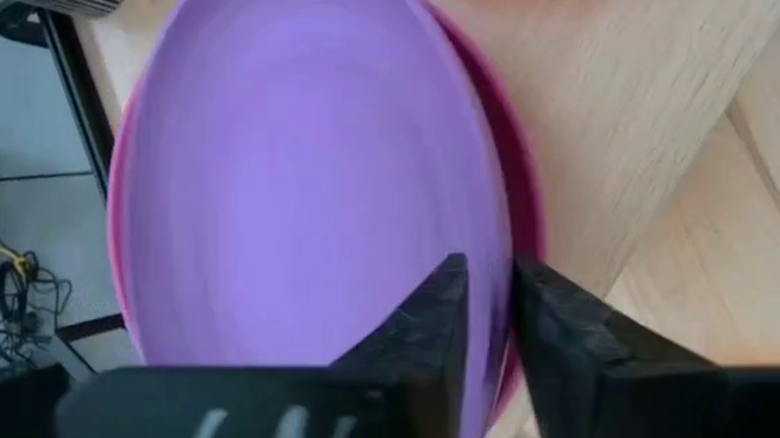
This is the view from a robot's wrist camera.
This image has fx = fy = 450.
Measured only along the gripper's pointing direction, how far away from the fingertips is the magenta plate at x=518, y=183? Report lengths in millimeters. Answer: 41 mm.
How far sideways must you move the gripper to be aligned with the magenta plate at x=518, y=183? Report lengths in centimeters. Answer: Right 1.2 cm.
